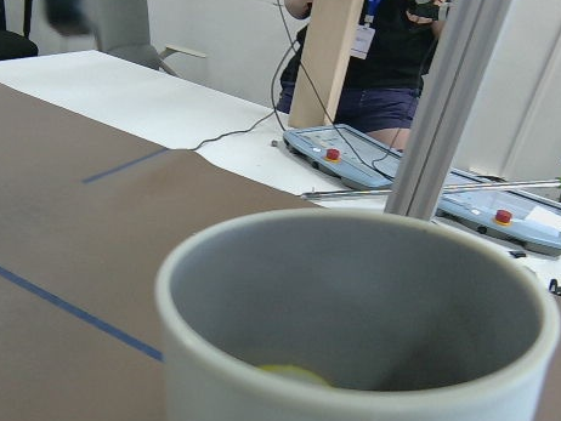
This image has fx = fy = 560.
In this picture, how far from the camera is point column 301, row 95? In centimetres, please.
141 cm.
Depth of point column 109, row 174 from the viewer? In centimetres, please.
78 cm.
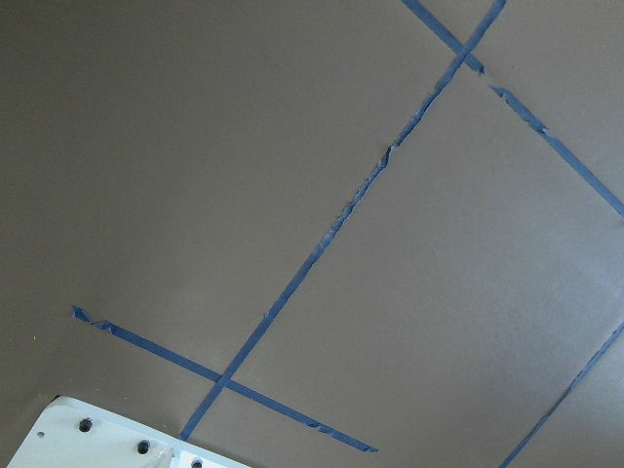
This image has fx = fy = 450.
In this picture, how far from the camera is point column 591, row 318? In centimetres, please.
55 cm.
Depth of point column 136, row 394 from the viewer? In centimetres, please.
44 cm.
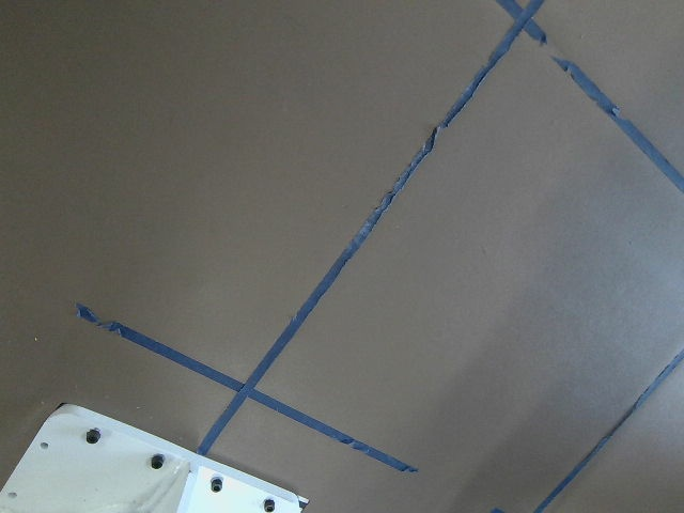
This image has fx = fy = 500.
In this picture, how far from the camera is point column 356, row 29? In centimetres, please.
37 cm.
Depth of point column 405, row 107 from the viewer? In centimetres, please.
40 cm.
